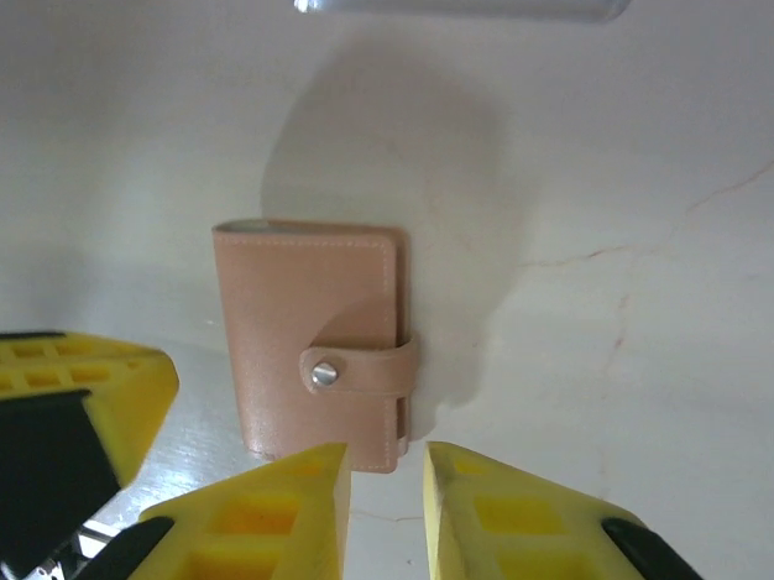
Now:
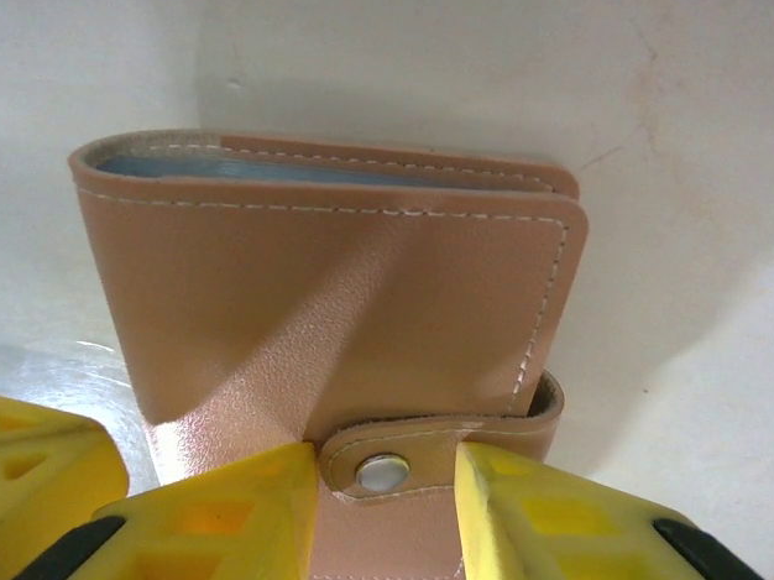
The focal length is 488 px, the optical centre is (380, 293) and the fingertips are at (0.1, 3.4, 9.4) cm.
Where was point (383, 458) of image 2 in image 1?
[324, 361]
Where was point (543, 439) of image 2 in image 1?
[410, 361]
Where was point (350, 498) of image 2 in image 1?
[309, 390]
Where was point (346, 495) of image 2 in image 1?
[308, 387]
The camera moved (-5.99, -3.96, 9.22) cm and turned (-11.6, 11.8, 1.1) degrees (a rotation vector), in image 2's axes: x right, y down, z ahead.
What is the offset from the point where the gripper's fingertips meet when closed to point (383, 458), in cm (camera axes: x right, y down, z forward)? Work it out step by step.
In image 1: (324, 361)
Lens distortion: small
With the camera's turn undone = (324, 361) rotated by (11.6, -11.8, -1.1) degrees = (219, 264)
Shift in y = 264 − 458 = -194 px
Pixels from centre = 264 − 293 = -29 px
Depth = (focal length × move down − pixels from centre × move ahead) ÷ shift = (488 × (-3.96) − (-29) × 9.22) ÷ (-194) = (-1932.48 − (-267.38)) ÷ (-194) = -1665.1 ÷ (-194) = 8.6 cm
Right of the camera = (x − centre x) × depth ÷ focal length = (383 − 380) × 8.6 ÷ 488 = 0.1 cm
Down from the camera = (y − centre y) × depth ÷ focal length = (458 − 293) × 8.6 ÷ 488 = 2.9 cm
Offset = (right, down, depth) − fingertips = (0.1, 2.9, 8.6) − (0.1, 3.4, 9.4) = (0.0, -0.5, -0.8) cm
Between the fingers? yes
